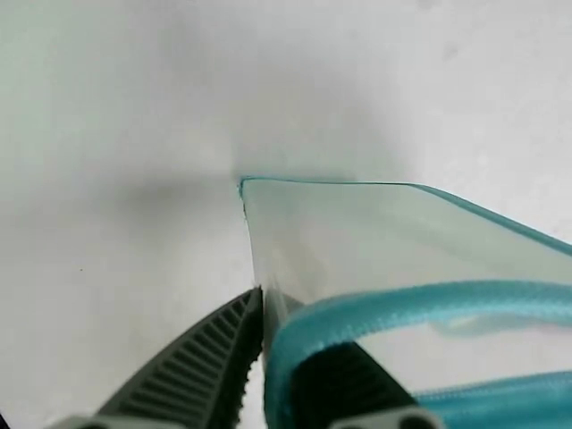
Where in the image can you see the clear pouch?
[375,242]

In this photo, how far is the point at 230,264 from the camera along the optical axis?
302mm

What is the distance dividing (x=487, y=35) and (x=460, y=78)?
0.050 meters

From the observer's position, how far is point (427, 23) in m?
0.350

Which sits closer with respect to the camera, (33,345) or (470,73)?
(33,345)

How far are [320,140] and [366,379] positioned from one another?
0.254 m

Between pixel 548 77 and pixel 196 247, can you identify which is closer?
pixel 196 247

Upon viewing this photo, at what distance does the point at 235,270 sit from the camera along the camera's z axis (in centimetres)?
30.2

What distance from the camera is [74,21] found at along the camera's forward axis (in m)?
0.318

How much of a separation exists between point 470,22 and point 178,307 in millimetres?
341

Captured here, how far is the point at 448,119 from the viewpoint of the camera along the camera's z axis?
33.9 cm

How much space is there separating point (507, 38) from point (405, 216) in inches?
7.84

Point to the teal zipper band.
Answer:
(392, 308)

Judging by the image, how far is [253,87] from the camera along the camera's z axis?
0.325 metres

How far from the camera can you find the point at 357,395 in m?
0.087

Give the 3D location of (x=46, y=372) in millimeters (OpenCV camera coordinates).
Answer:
(-165, 107, 277)

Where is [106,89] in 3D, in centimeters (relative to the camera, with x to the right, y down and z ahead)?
(-13.9, -9.7, 31.2)

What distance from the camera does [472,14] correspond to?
0.355 meters
